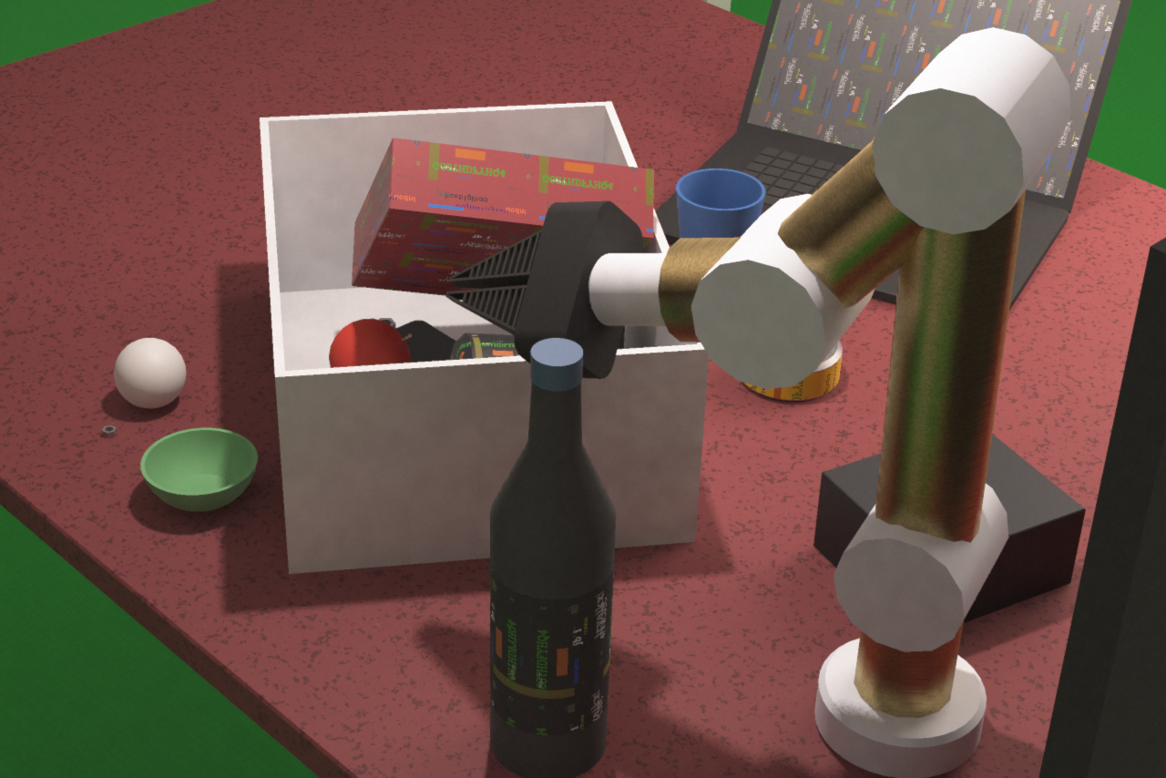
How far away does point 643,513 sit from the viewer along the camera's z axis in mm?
1464

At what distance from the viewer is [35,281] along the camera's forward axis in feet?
5.82

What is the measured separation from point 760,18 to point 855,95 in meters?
2.55

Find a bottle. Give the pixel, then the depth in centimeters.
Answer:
[551, 586], 118.7 centimeters

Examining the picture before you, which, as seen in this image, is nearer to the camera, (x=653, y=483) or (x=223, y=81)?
(x=653, y=483)

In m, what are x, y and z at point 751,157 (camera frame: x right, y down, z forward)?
(0.168, -0.231, 1.988)

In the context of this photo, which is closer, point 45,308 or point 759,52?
point 45,308

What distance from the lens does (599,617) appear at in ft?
4.00

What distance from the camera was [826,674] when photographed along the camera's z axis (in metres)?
1.31

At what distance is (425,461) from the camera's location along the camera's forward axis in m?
1.41

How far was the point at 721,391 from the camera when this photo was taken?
5.435 ft

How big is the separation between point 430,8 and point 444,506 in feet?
3.36

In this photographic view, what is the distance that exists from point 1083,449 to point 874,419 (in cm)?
16.8

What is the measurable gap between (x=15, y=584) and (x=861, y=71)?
1.44 meters

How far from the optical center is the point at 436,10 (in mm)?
2304

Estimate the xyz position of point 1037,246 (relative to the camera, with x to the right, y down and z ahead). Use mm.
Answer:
(421, -132, 1851)

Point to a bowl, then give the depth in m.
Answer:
(199, 468), 1.535 m

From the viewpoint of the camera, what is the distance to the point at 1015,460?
4.807 ft

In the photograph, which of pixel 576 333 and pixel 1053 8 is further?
pixel 1053 8
